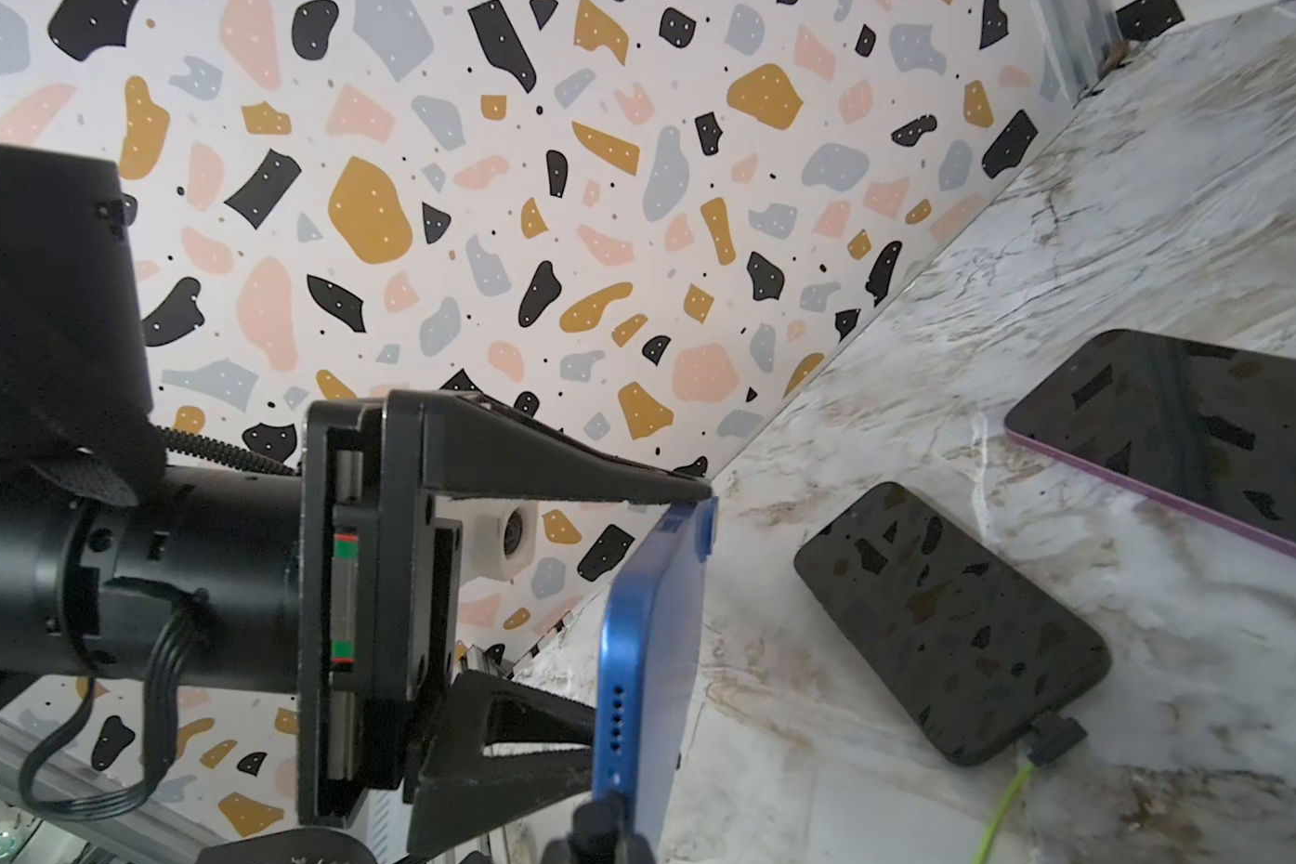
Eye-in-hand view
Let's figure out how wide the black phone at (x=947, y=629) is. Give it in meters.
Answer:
0.072
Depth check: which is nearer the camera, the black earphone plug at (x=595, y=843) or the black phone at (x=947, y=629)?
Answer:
black earphone plug
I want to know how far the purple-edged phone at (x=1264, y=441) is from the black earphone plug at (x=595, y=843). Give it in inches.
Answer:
11.8
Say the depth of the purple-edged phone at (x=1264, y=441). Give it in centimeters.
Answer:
23.5
